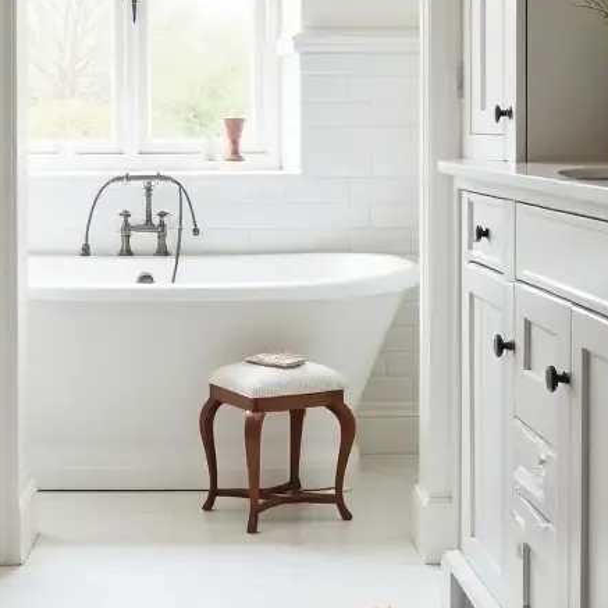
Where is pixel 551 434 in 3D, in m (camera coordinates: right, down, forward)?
(0.41, 0.22, 2.56)

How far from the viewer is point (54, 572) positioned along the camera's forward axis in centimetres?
383

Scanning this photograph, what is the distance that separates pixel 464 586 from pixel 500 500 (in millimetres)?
377

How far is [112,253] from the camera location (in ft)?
17.3

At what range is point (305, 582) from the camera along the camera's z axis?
149 inches

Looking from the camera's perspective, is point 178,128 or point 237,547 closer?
point 237,547

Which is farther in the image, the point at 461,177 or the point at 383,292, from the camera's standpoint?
the point at 383,292

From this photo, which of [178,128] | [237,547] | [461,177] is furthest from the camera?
[178,128]

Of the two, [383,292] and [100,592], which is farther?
[383,292]

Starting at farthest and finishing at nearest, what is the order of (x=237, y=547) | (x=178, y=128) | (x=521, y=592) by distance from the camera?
(x=178, y=128) > (x=237, y=547) > (x=521, y=592)

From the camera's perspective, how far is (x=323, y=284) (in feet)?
14.8

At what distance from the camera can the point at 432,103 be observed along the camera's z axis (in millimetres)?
3881

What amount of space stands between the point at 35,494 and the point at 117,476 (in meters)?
0.44

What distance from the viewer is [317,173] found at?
17.3ft

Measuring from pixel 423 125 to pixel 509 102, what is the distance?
1.95ft

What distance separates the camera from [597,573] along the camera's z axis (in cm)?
230

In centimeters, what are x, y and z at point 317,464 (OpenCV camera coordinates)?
(4, 49, 467)

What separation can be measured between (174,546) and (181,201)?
1.59m

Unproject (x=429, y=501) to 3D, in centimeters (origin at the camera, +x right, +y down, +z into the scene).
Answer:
(32, 51, 396)

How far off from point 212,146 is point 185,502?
153cm

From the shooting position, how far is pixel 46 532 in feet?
13.8

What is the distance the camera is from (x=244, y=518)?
14.4ft

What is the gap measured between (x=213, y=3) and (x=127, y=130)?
1.84ft
